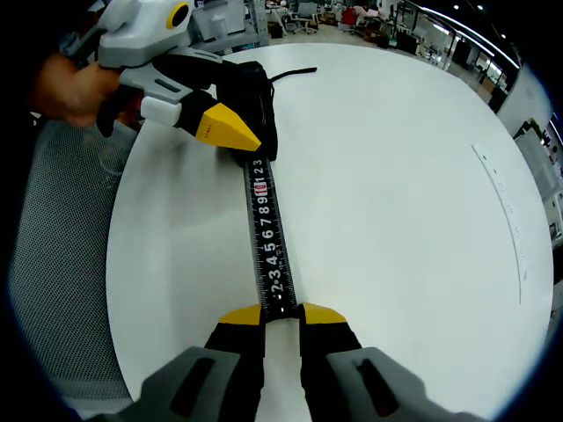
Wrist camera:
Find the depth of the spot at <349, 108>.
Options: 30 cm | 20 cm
20 cm
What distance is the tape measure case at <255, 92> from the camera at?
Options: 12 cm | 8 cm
12 cm
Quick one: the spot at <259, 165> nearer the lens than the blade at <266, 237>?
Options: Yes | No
No
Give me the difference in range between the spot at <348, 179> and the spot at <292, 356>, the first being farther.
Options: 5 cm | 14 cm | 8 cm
5 cm
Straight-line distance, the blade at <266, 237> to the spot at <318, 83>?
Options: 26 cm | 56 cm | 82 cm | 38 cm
26 cm
